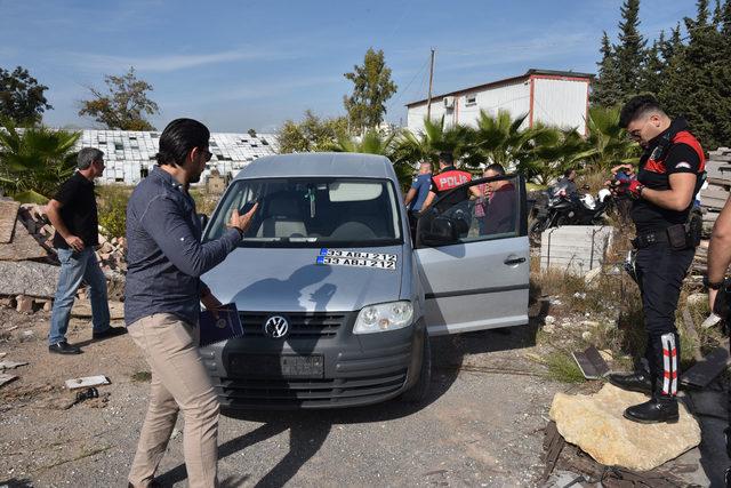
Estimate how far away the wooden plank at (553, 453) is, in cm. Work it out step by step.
Edges: (549, 421), (549, 477)
True span ≈ 35.2 cm
Span in the image = 477 - 421 = 56 px
Focal length ≈ 570 px
Distance from the camera = focal length × true span / span in the image = 570 × 35.2 / 56 = 358.3 cm
